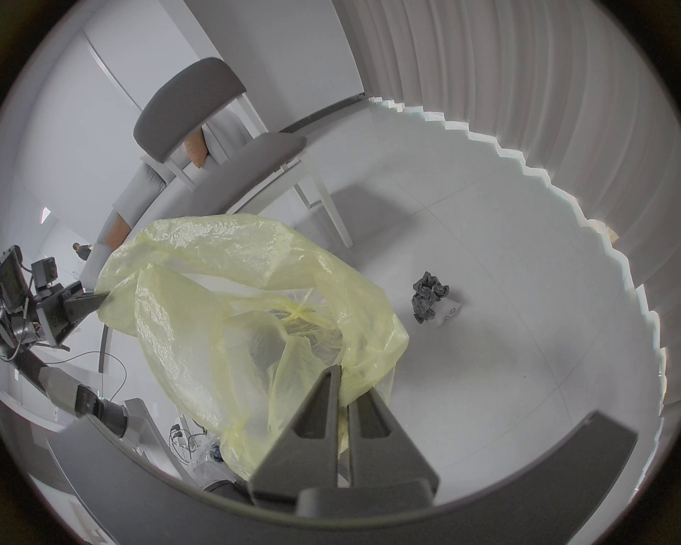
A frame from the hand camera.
If I drew a straight line from the point at (x=287, y=170) to the point at (x=341, y=115), how long would it be? (Unit: millimetres) -> approximately 1769 mm
ok so the point at (x=443, y=230) and the point at (x=341, y=115), which one is further away from the camera in this shot -> the point at (x=341, y=115)
The point at (x=450, y=411) or the point at (x=270, y=109), which one's closer? -> the point at (x=450, y=411)
Looking at this photo, would you say the point at (x=467, y=134) is nearer to the camera than the point at (x=287, y=170)? -> no
What's the depth of the point at (x=217, y=120) in this frame? (Unit: millimetres) -> approximately 835 mm
Kindly provide the distance between the point at (x=443, y=230) and the point at (x=467, y=134). (Unit: millimetres) -> approximately 857 mm
